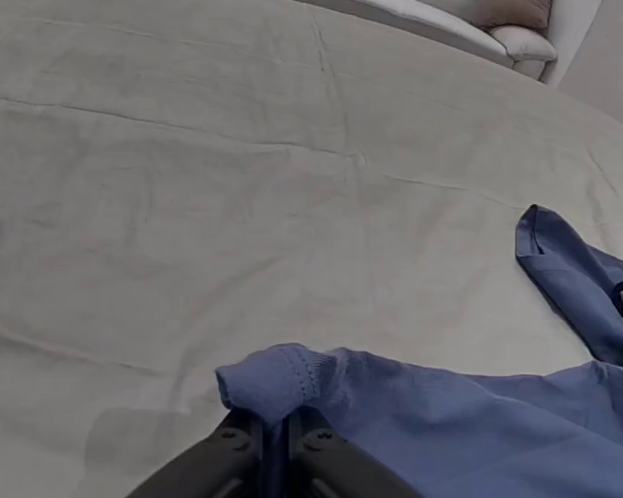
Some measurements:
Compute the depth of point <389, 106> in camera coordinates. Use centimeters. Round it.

47

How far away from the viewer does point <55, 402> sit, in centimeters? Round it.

16

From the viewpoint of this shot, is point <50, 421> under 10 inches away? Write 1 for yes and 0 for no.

1

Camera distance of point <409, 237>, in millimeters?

312

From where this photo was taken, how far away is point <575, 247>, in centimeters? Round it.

35

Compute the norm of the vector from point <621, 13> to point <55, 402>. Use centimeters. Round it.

215

